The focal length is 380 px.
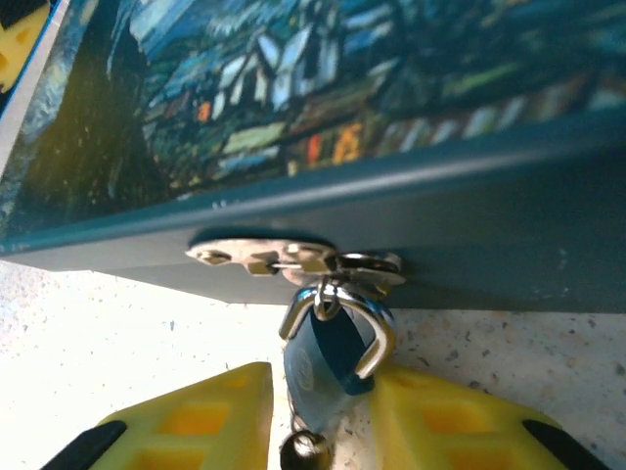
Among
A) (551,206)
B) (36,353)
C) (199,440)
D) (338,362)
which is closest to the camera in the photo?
(551,206)

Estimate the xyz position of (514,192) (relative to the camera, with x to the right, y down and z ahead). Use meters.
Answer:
(0.015, -0.004, 0.029)

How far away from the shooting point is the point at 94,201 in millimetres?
60

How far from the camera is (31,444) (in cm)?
19.5

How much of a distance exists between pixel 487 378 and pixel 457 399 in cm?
2.1

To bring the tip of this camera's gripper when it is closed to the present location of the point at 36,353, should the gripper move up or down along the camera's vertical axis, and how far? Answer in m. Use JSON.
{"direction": "down", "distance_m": 0.033}

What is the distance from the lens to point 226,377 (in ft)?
0.267

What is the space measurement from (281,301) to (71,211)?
67mm

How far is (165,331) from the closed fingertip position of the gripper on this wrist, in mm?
93

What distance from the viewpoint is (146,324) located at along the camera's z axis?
17.0cm

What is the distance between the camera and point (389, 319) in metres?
0.069

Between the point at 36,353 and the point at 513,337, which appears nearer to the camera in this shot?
the point at 513,337

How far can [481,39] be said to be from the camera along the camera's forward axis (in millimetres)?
29

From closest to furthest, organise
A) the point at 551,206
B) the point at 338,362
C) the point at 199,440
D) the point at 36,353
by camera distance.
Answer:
the point at 551,206 → the point at 199,440 → the point at 338,362 → the point at 36,353

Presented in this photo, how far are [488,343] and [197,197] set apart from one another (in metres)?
0.076

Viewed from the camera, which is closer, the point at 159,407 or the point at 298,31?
the point at 298,31

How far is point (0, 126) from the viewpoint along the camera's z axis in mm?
482

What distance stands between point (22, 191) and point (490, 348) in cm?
11.2

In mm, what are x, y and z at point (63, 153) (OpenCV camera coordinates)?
(-51, -17, 76)

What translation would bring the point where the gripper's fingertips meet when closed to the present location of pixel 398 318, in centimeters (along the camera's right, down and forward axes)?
(2.1, -1.3, 1.1)

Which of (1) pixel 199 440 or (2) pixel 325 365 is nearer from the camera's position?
(1) pixel 199 440

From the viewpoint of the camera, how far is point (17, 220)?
3.15 inches

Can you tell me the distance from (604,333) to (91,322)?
0.215 meters

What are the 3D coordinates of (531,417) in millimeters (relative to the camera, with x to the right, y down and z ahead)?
(36, 30, 64)

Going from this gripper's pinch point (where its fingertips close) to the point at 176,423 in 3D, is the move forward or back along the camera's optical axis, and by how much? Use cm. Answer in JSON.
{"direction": "back", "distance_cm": 2.2}

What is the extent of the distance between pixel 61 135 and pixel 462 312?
0.100 m

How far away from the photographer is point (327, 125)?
0.116ft
